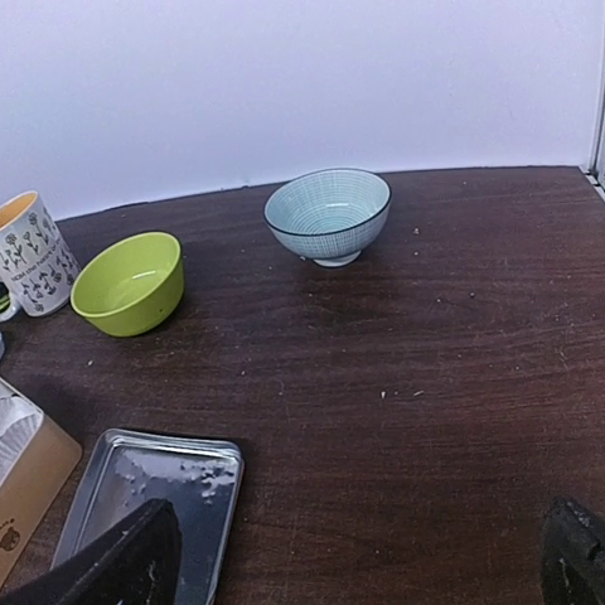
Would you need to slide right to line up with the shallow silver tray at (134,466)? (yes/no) No
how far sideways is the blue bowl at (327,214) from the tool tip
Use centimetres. left by 2.7
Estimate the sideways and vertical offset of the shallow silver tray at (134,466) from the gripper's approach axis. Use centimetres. left by 15.4 and down by 12.3
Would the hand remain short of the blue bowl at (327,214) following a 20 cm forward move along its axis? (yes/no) Yes
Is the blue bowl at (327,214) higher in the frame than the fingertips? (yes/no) Yes
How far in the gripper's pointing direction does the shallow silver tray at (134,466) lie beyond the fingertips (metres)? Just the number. 0.125
